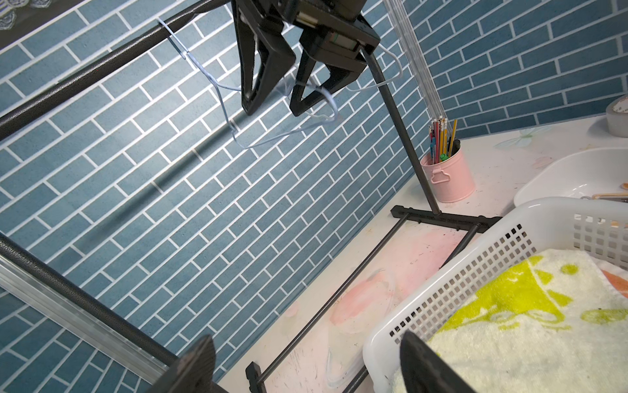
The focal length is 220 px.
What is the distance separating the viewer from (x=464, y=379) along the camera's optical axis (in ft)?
0.769

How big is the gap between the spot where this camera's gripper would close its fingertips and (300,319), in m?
0.540

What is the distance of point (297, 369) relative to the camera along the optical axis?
0.475m

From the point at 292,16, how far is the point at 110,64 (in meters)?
0.301

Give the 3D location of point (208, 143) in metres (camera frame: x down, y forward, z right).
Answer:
(-0.160, 0.563, -0.254)

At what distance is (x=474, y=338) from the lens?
25.5 cm

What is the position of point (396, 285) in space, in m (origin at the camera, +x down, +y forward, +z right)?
(0.152, 0.477, 0.195)

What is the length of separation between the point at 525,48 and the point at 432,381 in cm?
83.5

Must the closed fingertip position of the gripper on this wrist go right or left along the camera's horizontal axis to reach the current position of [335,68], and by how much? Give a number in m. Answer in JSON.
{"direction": "right", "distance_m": 0.027}

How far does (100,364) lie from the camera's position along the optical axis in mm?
497

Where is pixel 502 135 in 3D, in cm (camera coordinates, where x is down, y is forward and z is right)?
(-20.4, 64.0, 56.8)

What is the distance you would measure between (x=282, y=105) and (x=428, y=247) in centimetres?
51.5

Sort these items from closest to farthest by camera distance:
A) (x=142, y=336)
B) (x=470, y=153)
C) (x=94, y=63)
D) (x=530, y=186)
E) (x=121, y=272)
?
1. (x=94, y=63)
2. (x=142, y=336)
3. (x=530, y=186)
4. (x=121, y=272)
5. (x=470, y=153)

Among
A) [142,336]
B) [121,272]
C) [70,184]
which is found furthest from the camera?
[121,272]

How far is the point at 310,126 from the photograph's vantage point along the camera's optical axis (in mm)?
663

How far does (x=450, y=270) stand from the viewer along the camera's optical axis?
0.326 meters

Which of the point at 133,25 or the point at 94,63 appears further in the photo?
the point at 133,25

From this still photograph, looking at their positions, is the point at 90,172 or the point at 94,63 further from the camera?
the point at 90,172

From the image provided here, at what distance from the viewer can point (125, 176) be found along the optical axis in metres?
0.501

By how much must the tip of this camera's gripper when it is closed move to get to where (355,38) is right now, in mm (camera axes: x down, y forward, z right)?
(-175, 75, 37)

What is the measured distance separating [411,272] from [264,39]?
0.474m

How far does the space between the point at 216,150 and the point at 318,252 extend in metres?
0.419

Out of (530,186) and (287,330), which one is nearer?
(530,186)

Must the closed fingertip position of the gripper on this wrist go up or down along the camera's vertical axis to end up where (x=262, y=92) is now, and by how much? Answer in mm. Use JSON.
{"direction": "up", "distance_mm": 154}

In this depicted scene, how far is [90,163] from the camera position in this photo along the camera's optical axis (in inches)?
18.74

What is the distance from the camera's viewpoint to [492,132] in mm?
735

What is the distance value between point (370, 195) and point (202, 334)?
2.150 ft
